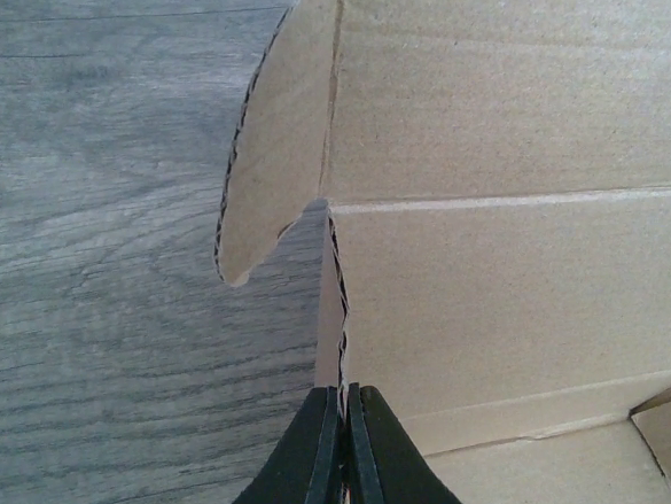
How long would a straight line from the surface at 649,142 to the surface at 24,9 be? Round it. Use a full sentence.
The actual distance between the surface at 649,142 and the surface at 24,9 is close to 14 inches.
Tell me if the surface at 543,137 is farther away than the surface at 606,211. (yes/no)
no
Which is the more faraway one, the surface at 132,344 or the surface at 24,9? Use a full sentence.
Of the surface at 132,344 and the surface at 24,9, the one farther from the camera is the surface at 24,9.
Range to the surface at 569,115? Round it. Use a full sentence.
In camera coordinates, the surface at 569,115 has a depth of 4 inches.
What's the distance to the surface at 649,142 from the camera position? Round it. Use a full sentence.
From the lens, the surface at 649,142 is about 5 inches away.
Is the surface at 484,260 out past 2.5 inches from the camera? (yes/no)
yes
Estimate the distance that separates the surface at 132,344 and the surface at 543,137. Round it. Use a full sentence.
Taking depth into account, the surface at 132,344 and the surface at 543,137 are 8 inches apart.
